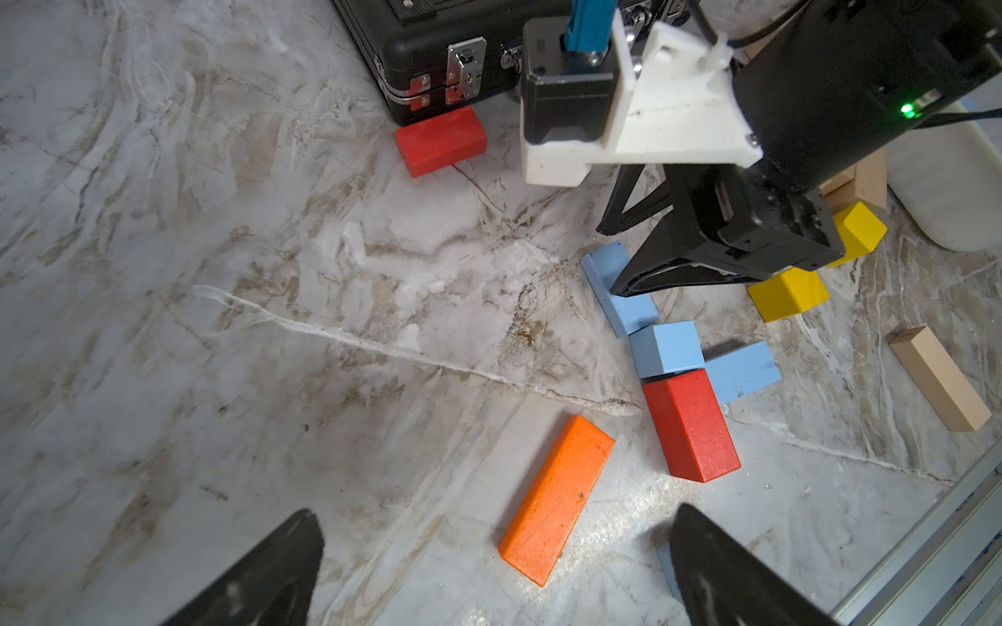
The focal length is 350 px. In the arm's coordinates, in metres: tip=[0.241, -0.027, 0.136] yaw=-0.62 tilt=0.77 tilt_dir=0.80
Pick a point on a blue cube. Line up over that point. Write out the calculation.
Blue cube: at (666, 344)
Going straight down, the gripper lands at: (466, 476)
Gap right in the picture ≈ 0.123 m
Gap up in the picture ≈ 0.074 m
Picture right, in the arm's axes = (cos(yaw), sin(yaw)) = (cos(-0.62), sin(-0.62)) = (0.814, -0.581)
Picture up, in the arm's axes = (-sin(yaw), cos(yaw)) = (0.581, 0.814)
Move = gap right × picture right + gap up × picture up = 0.123 × (0.814, -0.581) + 0.074 × (0.581, 0.814) = (0.143, -0.011) m
New position = tip + move = (0.241, -0.027) + (0.143, -0.011) = (0.384, -0.038) m
Distance to move = √(0.143² + (-0.011)²) = 0.143 m
Lined up before moving (within 0.02 m)? 0.143 ≥ 0.02, so no
